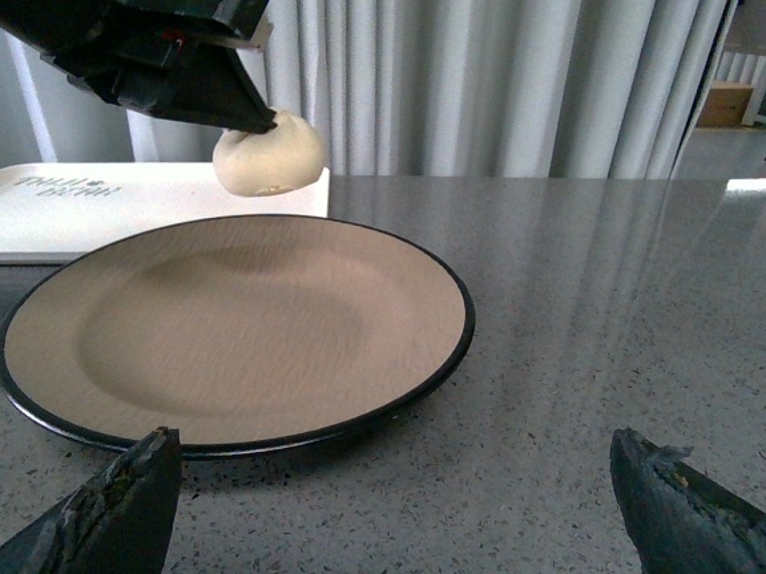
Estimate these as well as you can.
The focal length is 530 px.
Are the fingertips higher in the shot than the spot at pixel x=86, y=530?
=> Yes.
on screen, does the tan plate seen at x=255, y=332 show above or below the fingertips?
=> Above.
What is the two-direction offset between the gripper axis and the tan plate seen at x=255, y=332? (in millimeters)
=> 56 mm to the left, then 82 mm down.
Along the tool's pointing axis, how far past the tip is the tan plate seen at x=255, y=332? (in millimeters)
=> Roughly 179 mm.
